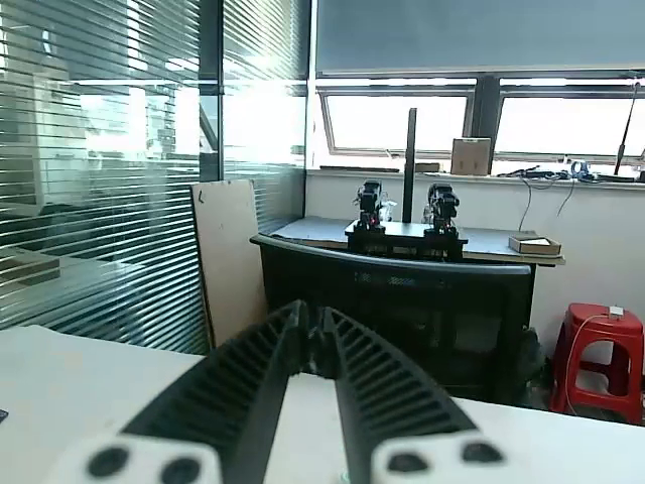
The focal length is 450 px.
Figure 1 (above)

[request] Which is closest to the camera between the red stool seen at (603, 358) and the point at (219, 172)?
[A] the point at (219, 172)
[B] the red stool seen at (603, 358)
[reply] A
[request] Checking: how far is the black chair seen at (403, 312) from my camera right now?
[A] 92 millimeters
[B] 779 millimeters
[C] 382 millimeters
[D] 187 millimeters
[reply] B
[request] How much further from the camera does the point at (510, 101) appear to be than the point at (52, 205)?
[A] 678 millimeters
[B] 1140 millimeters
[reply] B
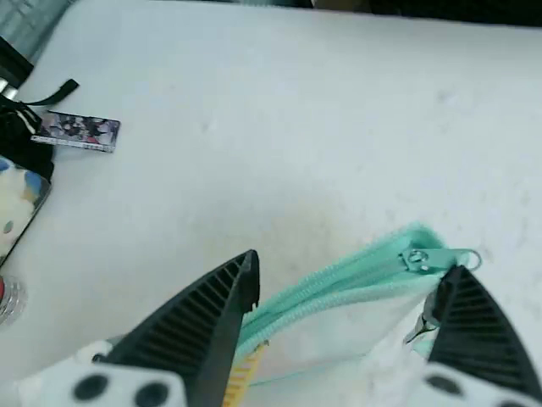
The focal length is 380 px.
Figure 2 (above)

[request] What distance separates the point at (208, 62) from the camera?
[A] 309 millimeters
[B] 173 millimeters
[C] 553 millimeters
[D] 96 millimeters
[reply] C
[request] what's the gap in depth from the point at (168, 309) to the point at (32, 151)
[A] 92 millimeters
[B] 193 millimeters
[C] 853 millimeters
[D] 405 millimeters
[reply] D
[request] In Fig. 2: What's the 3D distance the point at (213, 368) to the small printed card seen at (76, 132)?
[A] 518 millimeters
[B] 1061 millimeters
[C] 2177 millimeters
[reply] A
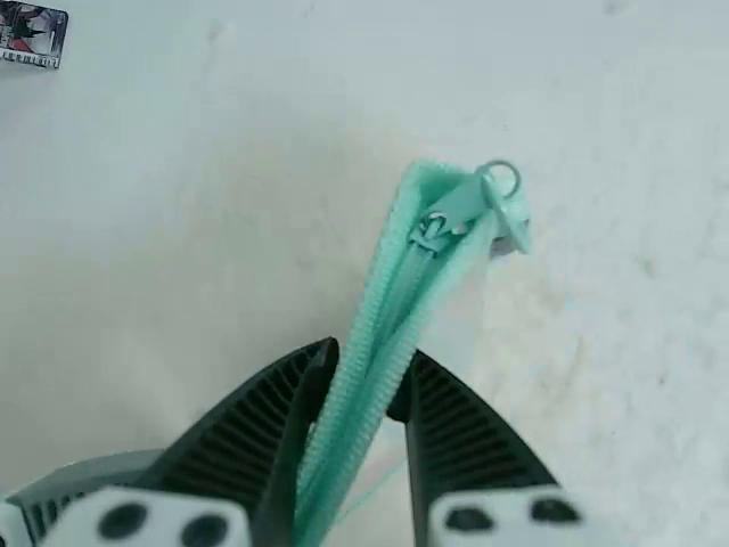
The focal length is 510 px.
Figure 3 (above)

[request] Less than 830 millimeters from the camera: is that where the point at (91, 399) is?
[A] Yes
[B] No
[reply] A
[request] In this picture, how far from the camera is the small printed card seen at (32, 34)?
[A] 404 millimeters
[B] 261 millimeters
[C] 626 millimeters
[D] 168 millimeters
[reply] A
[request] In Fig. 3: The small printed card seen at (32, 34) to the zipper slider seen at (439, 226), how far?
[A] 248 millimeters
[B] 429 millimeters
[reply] B
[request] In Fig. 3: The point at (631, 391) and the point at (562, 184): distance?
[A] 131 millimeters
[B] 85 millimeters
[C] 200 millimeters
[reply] A
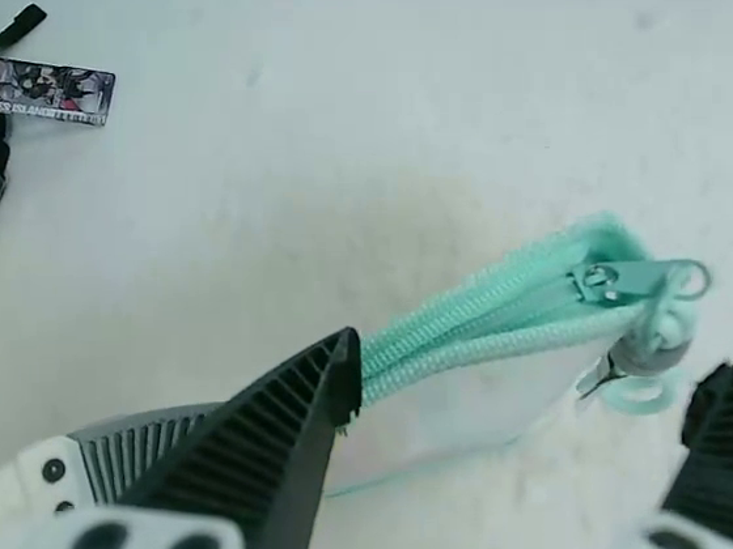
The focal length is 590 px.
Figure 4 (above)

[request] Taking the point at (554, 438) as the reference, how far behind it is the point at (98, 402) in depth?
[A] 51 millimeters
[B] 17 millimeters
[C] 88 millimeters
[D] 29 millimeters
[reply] C
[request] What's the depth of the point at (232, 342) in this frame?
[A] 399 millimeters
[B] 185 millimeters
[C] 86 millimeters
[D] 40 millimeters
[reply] A
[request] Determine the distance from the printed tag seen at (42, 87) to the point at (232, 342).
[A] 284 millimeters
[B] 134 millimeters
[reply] A
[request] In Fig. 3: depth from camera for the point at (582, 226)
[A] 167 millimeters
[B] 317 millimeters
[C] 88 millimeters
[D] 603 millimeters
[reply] B
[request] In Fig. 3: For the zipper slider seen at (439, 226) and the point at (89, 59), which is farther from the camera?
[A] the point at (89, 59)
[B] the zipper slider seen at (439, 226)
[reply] A
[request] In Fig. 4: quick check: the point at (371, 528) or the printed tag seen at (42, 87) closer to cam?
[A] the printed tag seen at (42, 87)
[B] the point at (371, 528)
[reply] B
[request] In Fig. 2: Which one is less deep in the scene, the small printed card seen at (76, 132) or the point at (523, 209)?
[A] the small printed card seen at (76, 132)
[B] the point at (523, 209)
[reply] B
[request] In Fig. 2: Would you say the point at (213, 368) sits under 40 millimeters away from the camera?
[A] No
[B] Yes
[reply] A
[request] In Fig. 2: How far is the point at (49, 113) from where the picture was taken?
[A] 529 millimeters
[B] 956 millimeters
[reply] A
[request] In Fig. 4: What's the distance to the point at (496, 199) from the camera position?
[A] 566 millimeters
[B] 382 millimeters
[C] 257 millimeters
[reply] B
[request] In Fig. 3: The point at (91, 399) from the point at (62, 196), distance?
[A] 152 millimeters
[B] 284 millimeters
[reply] A
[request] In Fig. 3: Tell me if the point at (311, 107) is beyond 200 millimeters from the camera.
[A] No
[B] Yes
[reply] B
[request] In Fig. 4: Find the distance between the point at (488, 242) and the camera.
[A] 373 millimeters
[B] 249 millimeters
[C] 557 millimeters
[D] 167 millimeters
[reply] A
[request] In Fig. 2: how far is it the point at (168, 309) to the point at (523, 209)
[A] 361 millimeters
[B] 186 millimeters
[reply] A
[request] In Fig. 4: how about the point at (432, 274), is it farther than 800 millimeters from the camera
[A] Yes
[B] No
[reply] B
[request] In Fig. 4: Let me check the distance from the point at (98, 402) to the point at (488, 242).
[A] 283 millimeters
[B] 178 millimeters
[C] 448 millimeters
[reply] A
